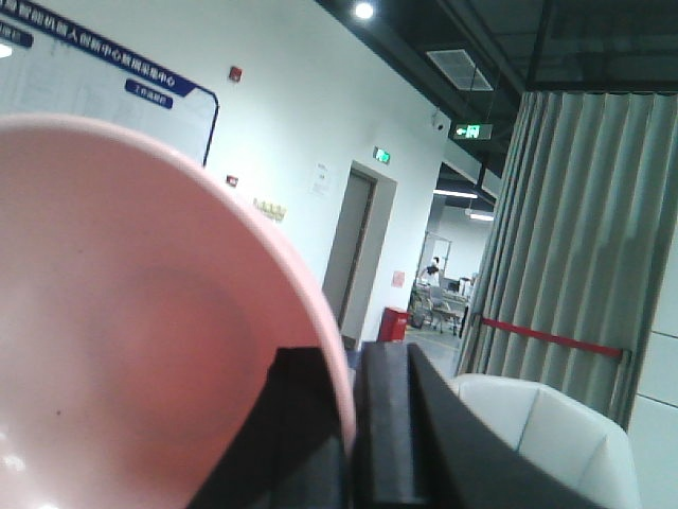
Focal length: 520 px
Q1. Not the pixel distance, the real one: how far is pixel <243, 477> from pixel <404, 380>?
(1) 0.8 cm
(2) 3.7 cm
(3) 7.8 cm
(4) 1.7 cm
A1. 2

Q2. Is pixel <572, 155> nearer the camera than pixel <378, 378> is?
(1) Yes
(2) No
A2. 2

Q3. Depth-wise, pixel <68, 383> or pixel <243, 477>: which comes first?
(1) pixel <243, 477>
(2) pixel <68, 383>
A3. 1

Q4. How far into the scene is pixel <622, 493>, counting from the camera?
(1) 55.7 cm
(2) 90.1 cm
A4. 2

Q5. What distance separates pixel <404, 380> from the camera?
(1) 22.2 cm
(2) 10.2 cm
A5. 2

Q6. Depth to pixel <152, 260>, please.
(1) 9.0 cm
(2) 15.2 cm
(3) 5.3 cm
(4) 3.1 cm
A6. 2

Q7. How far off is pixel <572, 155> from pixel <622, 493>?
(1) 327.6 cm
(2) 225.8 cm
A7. 1

